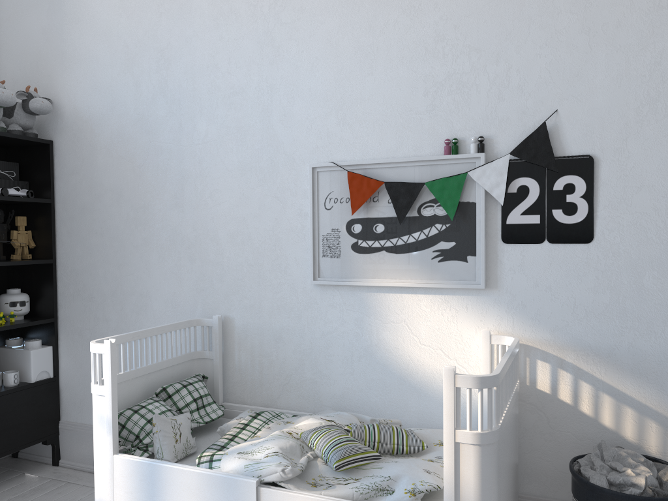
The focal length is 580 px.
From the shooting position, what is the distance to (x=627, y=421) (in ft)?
6.43

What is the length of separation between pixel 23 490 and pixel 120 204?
4.64ft

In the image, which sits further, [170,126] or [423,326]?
[170,126]

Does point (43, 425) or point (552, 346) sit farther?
point (43, 425)

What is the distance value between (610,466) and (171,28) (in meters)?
2.47

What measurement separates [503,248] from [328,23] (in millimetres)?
1142

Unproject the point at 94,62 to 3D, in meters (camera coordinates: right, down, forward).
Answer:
(-1.17, -0.94, 2.83)

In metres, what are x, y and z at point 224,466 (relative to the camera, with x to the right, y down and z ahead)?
(-0.35, 0.68, 1.86)

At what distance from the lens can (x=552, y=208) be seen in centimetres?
202

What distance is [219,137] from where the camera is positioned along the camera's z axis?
2563mm

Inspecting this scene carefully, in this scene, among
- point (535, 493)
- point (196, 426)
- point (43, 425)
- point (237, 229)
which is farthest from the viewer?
point (43, 425)

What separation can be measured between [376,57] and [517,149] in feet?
2.18

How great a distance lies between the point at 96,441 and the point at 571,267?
1758 mm

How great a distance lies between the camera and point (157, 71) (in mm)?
2683

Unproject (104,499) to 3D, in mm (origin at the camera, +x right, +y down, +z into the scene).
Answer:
(-794, 846, 2004)

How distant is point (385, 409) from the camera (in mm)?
2301

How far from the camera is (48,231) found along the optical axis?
296 cm

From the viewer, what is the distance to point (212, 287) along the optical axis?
2.61 metres

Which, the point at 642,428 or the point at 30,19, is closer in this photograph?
the point at 642,428

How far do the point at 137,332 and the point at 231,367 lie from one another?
19.5 inches

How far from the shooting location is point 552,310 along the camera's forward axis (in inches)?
80.4

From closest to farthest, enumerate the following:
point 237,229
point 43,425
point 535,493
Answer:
1. point 535,493
2. point 237,229
3. point 43,425

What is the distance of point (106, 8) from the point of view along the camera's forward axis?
279 cm
